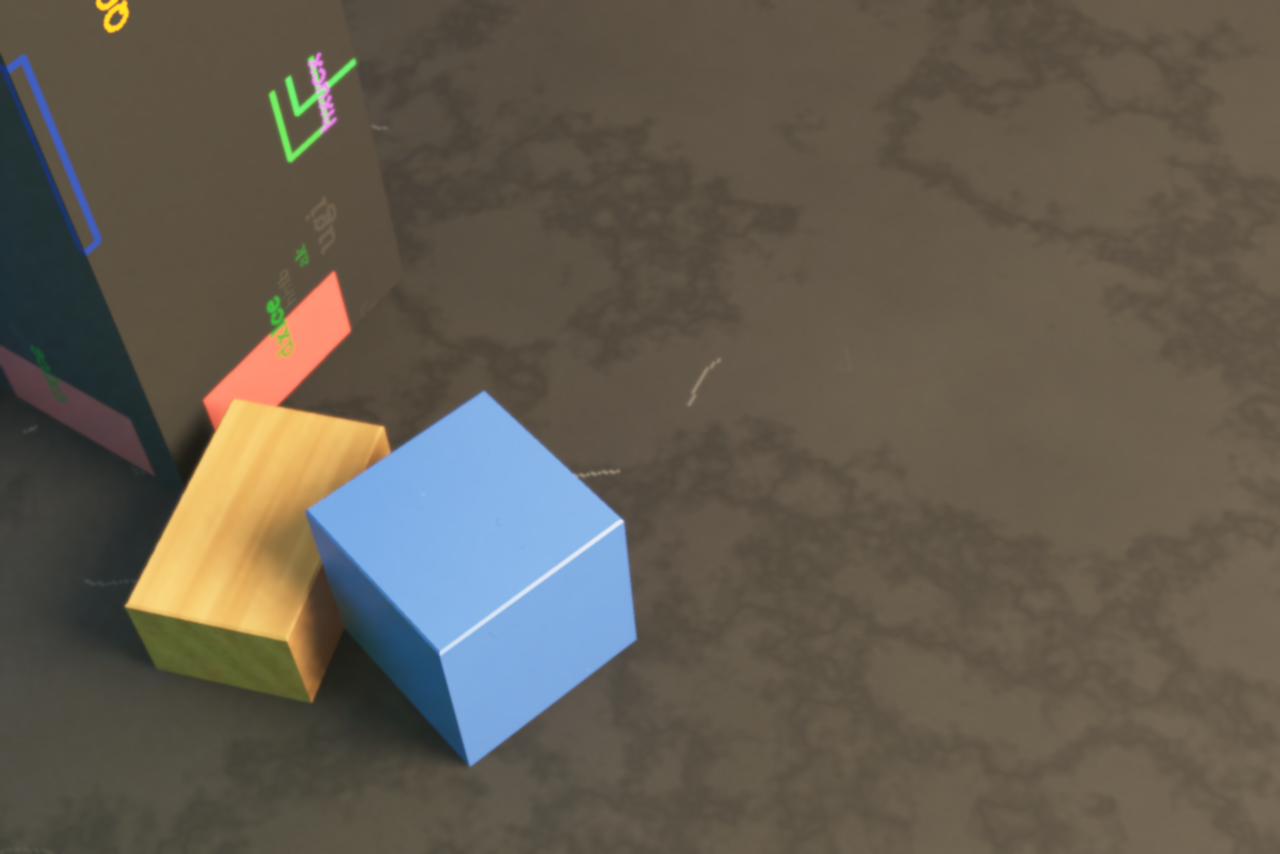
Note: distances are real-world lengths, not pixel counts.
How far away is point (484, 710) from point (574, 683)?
2.4 centimetres

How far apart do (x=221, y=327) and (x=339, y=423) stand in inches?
1.27

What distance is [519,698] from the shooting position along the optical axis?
1.131 feet

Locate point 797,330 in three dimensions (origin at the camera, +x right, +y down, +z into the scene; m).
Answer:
(0.035, -0.022, 0.411)

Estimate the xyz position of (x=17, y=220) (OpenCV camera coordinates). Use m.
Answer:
(-0.115, -0.038, 0.339)

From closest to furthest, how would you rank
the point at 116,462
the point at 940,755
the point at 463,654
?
the point at 463,654, the point at 940,755, the point at 116,462

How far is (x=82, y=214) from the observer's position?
0.327 meters

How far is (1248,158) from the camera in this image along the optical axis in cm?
43.6

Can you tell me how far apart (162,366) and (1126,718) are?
0.654 ft

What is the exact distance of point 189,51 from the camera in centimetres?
33.2

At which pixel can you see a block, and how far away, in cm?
(252, 553), 35.2 cm

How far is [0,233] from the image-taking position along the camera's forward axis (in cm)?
34.9

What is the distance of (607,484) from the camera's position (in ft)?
1.271

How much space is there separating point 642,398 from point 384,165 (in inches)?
3.91

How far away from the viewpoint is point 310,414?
1.222 feet

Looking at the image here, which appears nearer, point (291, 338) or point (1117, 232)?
point (291, 338)

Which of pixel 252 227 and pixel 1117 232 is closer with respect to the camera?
pixel 252 227

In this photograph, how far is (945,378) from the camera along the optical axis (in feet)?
1.313
